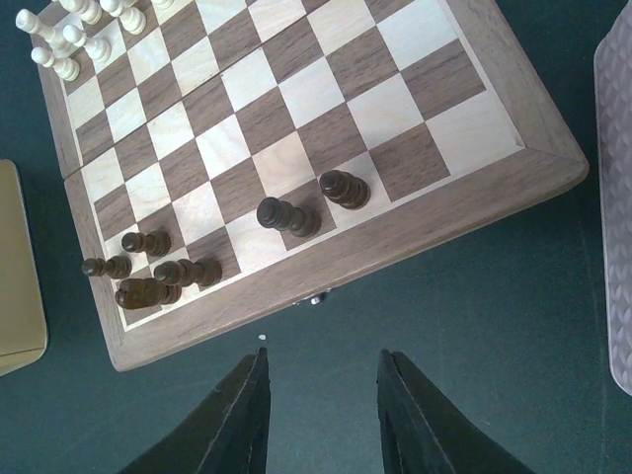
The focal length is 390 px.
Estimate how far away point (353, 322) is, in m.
0.219
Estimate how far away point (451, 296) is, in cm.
20.1
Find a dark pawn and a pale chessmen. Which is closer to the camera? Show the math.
Dark pawn: pixel (277, 214), depth ~ 16.4 cm
Pale chessmen: pixel (66, 68), depth ~ 27.3 cm
Depths: 16.4 < 27.3
Answer: dark pawn
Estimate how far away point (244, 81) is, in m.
0.226
